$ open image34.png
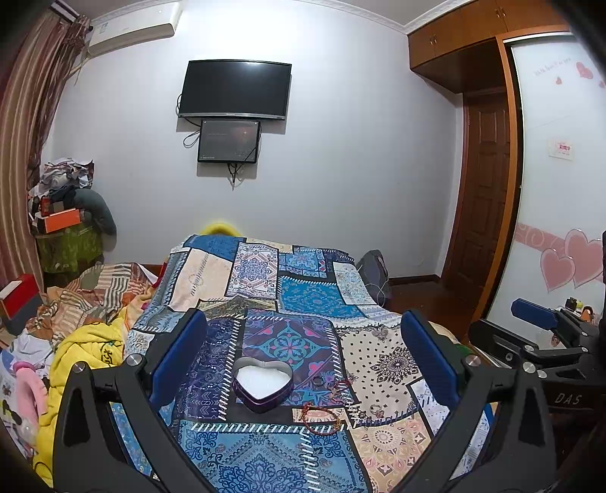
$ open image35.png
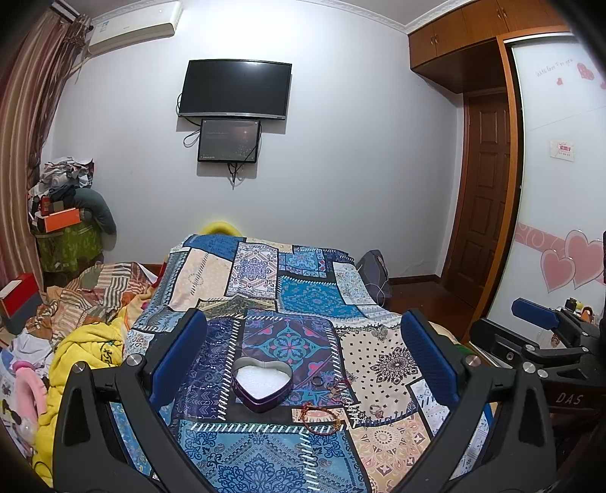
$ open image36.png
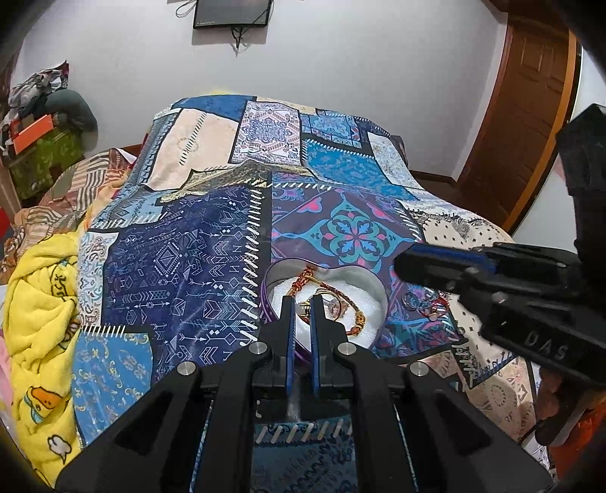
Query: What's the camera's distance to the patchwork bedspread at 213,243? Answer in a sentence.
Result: From the lens, the patchwork bedspread at 213,243 is about 0.21 m away.
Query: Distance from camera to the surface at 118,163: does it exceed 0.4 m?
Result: Yes.
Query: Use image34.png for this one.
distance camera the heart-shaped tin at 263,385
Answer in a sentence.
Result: The z-distance from the camera to the heart-shaped tin at 263,385 is 0.30 m.
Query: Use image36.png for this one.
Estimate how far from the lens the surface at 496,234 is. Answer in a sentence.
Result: The camera sees the surface at 496,234 at a depth of 0.30 m.
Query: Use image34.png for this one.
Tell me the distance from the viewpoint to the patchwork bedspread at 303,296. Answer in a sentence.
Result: The patchwork bedspread at 303,296 is at a depth of 0.76 m.
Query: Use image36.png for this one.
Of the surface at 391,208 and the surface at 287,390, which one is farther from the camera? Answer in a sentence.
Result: Checking the surface at 287,390 against the surface at 391,208, the farther from the camera turns out to be the surface at 391,208.
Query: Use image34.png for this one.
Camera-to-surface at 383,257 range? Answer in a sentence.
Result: The surface at 383,257 appears at a camera distance of 1.94 m.
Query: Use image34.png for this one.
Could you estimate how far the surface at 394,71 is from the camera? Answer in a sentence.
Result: Measured from the camera, the surface at 394,71 is 1.45 m away.
